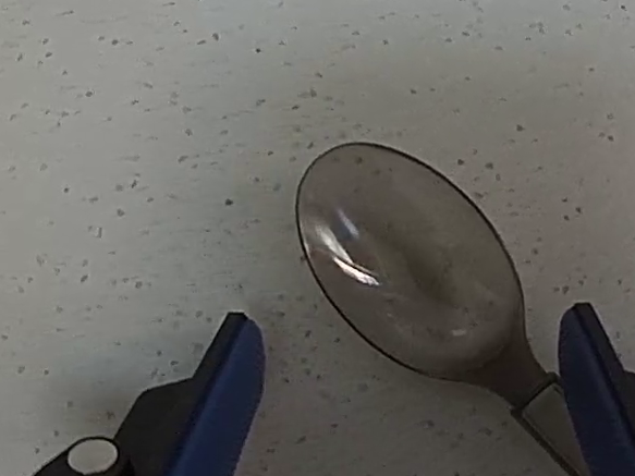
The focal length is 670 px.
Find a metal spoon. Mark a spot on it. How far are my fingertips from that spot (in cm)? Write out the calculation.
Where the fingertips would meet: at (414, 340), depth ~ 13.1 cm
Metal spoon: at (410, 269), depth ~ 12.5 cm
Forward = object depth - fingertip depth = 12.5 - 13.1 = -0.6 cm
Right of the fingertips ~ -0.1 cm
Down from the fingertips ~ -1.5 cm
Total distance = sqrt(forward**2 + right**2 + down**2) = sqrt((-0.6)**2 + (-0.1)**2 + (-1.5)**2) = 1.6 cm
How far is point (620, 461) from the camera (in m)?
0.083
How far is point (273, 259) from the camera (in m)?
0.132
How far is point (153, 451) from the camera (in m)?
0.079
